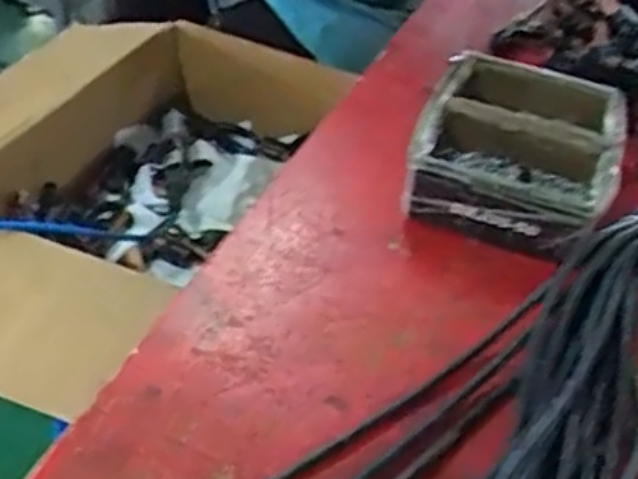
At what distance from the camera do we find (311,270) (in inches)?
30.81

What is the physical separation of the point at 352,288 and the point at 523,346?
0.510 feet

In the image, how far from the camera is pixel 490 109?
0.89 metres

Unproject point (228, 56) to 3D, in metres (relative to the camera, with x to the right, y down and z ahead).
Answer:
(-0.134, -0.270, 1.285)

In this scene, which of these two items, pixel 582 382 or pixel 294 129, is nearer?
pixel 582 382

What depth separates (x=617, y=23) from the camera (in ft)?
3.56

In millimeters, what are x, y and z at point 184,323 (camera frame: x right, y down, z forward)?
(-112, 70, 723)

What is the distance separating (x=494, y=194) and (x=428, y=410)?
0.756ft

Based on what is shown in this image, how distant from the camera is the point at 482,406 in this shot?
2.148 feet

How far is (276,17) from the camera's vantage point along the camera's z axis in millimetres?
1329

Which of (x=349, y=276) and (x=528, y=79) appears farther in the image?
(x=528, y=79)

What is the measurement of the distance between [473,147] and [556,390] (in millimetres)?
327

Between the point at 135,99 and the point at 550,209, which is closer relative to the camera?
the point at 550,209

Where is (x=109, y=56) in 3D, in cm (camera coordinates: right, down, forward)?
(-30.6, -26.8, 127.7)

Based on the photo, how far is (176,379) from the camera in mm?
681

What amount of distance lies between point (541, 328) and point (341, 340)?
0.557 ft

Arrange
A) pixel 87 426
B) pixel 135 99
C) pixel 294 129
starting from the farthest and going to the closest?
pixel 135 99 → pixel 294 129 → pixel 87 426

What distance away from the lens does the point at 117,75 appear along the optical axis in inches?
55.96

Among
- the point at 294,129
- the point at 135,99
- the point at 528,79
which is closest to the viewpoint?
the point at 528,79

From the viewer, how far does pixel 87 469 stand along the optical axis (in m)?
0.61

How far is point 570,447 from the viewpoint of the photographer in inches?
24.31

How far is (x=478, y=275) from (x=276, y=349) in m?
0.20

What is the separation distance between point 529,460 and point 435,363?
0.387 ft
